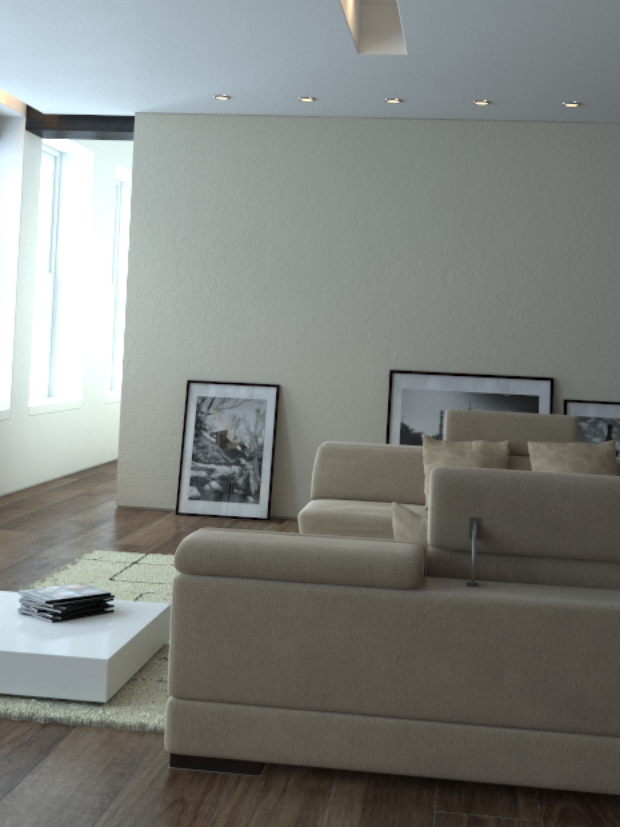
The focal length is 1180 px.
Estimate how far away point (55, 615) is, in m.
4.766
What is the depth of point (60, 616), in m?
4.749
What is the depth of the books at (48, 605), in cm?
477.2
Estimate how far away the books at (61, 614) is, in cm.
475.4
